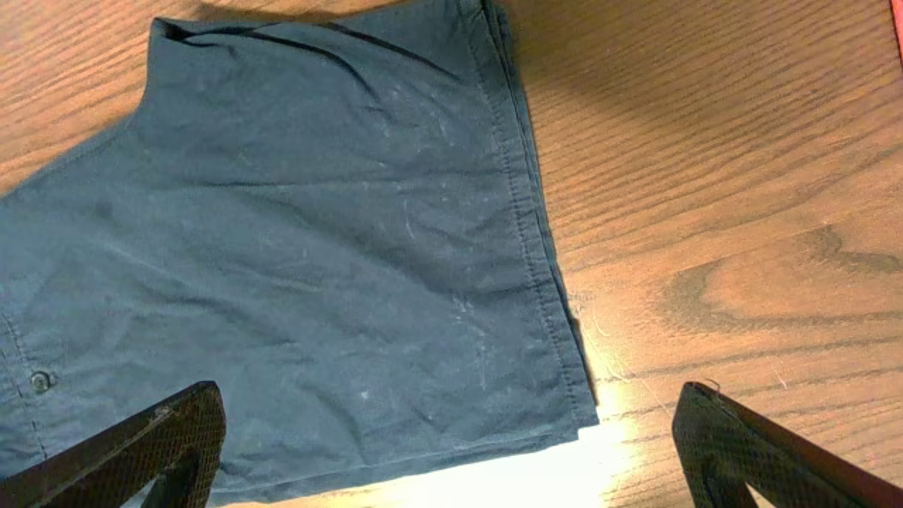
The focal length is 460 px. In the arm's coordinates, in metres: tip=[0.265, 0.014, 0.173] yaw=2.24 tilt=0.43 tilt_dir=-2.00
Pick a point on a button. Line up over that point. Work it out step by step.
Button: pixel (38, 378)
Going straight down, the gripper lands at: (511, 294)
Error right in the image ≈ -0.376 m
Error up in the image ≈ -0.082 m
Image right, in the arm's axes = (cos(yaw), sin(yaw)) = (cos(2.24), sin(2.24)) = (-0.620, 0.784)
Image up, in the arm's axes = (-sin(yaw), cos(yaw)) = (-0.784, -0.620)
Move = error right × image right + error up × image up = -0.376 × (-0.620, 0.784) + (-0.082) × (-0.784, -0.620) = (0.297, -0.244) m
New position = tip + move = (0.265, 0.014) + (0.297, -0.244) = (0.562, -0.230) m
Distance to move = √(0.297² + (-0.244)²) = 0.384 m
Lined up before the move (within 0.02 m)? 0.384 ≥ 0.02, so no
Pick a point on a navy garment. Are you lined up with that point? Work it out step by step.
Navy garment: pixel (280, 244)
Going straight down, the gripper lands at: (511, 294)
Error right in the image ≈ -0.155 m
Error up in the image ≈ 0.028 m
Image right, in the arm's axes = (cos(yaw), sin(yaw)) = (cos(2.24), sin(2.24)) = (-0.620, 0.784)
Image up, in the arm's axes = (-sin(yaw), cos(yaw)) = (-0.784, -0.620)
Move = error right × image right + error up × image up = -0.155 × (-0.620, 0.784) + 0.028 × (-0.784, -0.620) = (0.074, -0.139) m
New position = tip + move = (0.265, 0.014) + (0.074, -0.139) = (0.339, -0.125) m
Distance to move = √(0.074² + (-0.139)²) = 0.157 m
Lined up (within 0.02 m)? 0.157 ≥ 0.02, so no
